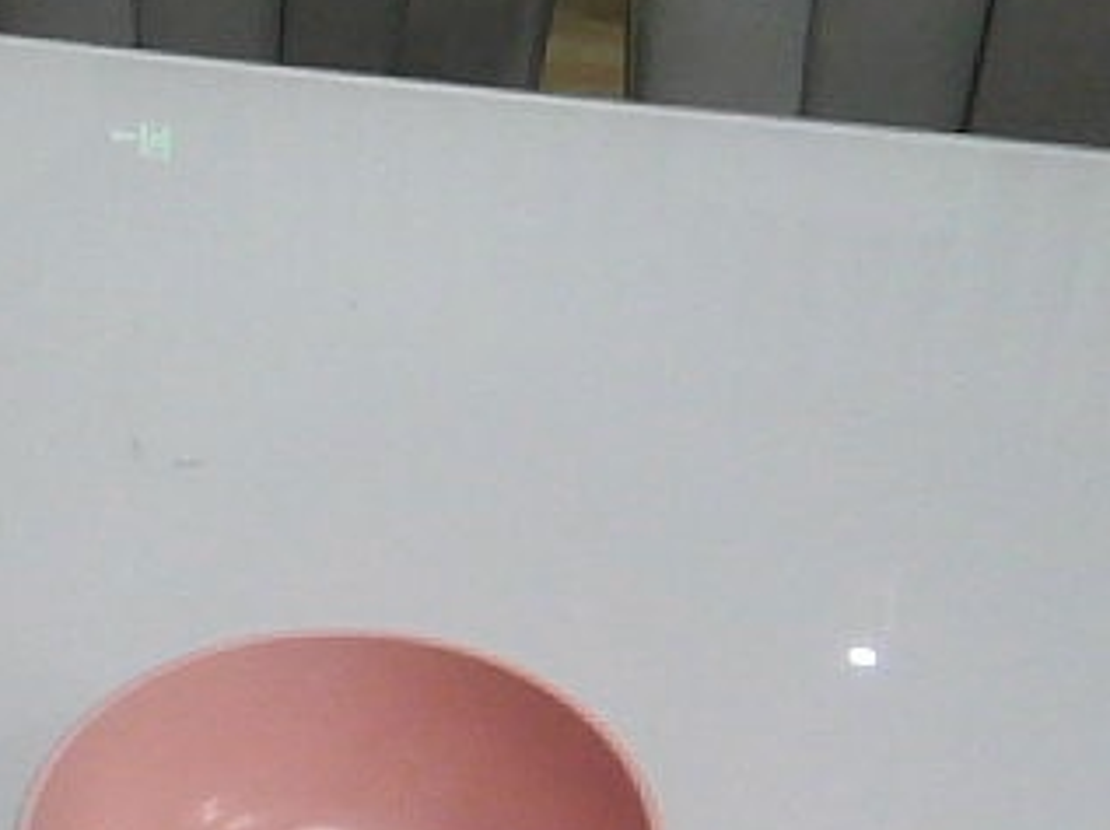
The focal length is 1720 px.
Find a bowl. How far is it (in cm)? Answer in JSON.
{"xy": [334, 772], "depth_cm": 40.5}
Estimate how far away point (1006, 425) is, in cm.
60.6
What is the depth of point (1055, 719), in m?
0.476
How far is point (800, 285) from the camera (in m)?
0.700
